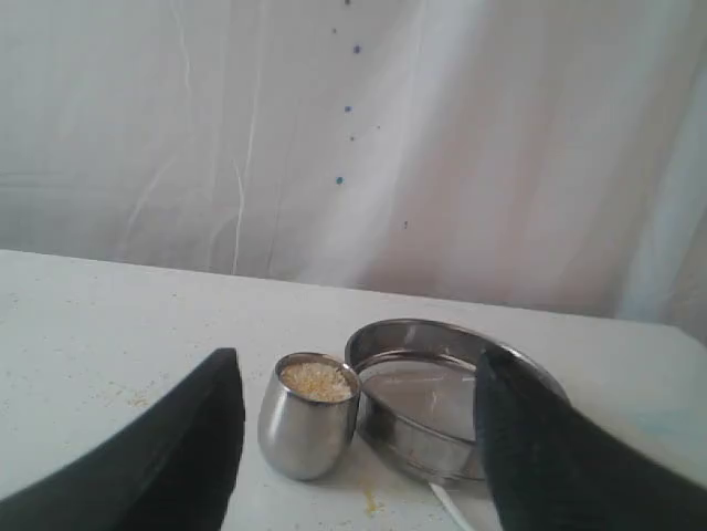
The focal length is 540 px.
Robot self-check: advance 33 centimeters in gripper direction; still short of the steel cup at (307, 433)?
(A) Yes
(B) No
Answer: B
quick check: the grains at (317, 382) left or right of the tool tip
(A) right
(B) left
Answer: B
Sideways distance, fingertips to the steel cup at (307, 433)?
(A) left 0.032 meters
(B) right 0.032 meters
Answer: A
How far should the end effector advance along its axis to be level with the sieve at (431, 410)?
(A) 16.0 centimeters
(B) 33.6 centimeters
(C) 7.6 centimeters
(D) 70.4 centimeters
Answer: B
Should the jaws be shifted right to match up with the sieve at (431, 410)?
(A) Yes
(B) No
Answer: A
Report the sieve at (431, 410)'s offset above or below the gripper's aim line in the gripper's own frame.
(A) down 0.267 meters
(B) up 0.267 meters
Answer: A
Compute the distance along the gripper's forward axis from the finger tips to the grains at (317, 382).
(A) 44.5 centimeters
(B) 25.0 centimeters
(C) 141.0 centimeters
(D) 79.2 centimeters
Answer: B
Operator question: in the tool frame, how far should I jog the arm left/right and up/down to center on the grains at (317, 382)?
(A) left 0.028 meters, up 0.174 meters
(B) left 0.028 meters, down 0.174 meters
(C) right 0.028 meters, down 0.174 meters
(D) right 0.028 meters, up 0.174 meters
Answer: B
